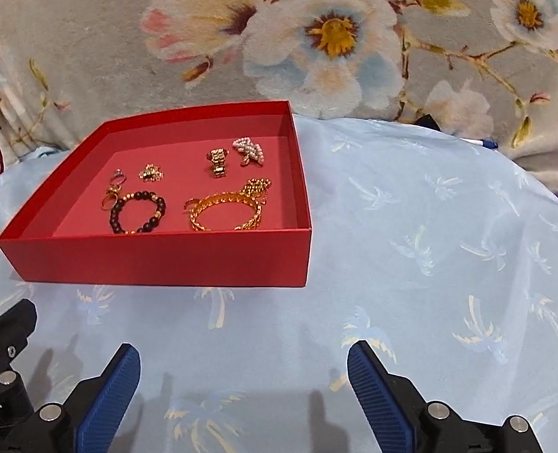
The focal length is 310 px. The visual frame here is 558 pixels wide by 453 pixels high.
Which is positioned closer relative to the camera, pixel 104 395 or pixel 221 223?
pixel 104 395

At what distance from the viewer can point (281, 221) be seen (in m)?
0.26

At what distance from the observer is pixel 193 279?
0.649 feet

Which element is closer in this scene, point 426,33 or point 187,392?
point 187,392

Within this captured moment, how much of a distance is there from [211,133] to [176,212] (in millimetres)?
153

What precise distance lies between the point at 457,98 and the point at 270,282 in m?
0.41

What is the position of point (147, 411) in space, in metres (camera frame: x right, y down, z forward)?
(-0.065, 0.092, 0.127)

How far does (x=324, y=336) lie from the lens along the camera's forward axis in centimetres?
17.2

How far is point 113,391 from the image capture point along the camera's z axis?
0.244 feet

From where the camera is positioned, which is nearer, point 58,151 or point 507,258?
point 507,258

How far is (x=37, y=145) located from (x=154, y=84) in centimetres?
30.1

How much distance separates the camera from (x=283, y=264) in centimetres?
19.1

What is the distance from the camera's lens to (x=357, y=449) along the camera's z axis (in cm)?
11.5

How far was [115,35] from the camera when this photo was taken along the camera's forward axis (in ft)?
1.18

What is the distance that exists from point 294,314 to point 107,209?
21.3 centimetres

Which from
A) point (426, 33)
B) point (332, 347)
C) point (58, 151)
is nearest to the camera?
point (332, 347)

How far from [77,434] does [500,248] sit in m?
0.32

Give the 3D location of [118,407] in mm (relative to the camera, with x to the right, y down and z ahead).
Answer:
(-49, 55, 76)

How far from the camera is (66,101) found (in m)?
0.42

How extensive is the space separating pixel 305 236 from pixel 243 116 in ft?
0.80

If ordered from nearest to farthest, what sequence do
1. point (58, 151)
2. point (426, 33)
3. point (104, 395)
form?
point (104, 395) < point (426, 33) < point (58, 151)

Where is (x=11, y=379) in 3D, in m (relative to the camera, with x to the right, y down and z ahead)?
(-0.083, 0.045, 0.062)

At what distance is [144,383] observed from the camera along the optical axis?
0.462 ft
